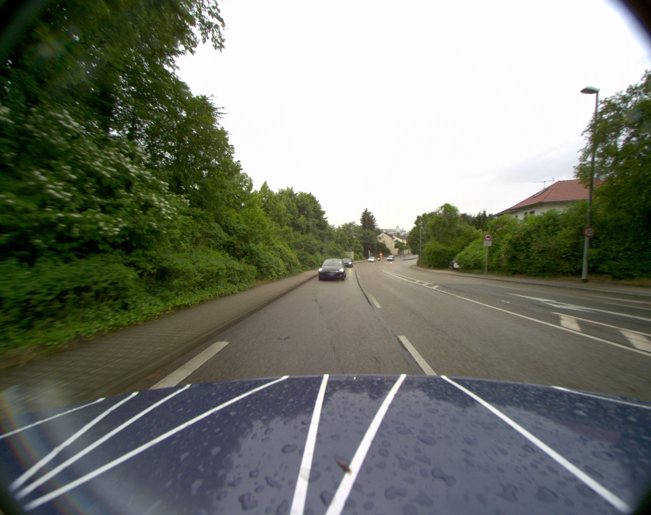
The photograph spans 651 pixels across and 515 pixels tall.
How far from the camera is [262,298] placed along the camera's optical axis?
27.5ft

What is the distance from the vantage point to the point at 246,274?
990 centimetres

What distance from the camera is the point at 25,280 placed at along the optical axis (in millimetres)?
3495

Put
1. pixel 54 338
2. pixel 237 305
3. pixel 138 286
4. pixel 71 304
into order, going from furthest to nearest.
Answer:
pixel 237 305 > pixel 138 286 > pixel 71 304 > pixel 54 338

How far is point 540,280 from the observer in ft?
50.8

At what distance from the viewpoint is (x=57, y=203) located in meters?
3.68

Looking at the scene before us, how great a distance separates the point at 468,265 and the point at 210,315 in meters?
25.6

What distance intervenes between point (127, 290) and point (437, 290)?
11.8m

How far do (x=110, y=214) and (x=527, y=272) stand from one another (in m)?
22.6

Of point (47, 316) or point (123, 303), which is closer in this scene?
point (47, 316)

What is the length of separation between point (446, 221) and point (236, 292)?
3717 cm

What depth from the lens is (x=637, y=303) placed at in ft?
28.0

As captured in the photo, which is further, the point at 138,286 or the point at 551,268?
the point at 551,268

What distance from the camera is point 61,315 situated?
3.79 metres

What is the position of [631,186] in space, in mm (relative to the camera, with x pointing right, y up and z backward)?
(12435, 2985, -9320)

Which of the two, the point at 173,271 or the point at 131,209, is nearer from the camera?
the point at 131,209

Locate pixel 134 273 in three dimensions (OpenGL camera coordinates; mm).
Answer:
(-4877, -352, -5802)

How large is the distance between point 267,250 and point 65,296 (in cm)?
1041

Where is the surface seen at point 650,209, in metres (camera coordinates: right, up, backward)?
(14.04, 2.19, -9.93)

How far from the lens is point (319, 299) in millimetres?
8915

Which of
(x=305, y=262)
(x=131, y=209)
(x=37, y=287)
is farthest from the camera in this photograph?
(x=305, y=262)

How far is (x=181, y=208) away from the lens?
6591mm

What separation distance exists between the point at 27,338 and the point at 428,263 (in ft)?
137
